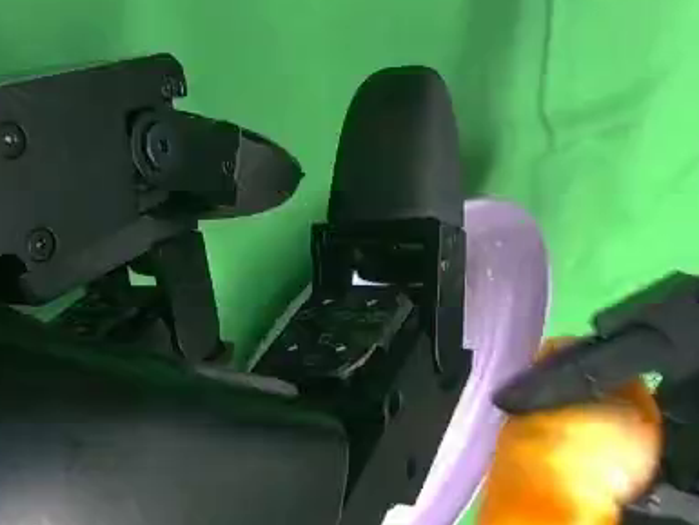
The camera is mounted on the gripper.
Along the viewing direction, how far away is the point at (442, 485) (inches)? 13.3
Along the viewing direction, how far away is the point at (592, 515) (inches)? 8.3
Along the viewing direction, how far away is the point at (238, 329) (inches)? 8.8
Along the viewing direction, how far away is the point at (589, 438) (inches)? 8.4
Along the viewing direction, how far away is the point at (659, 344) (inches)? 8.5
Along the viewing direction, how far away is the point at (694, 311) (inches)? 8.5
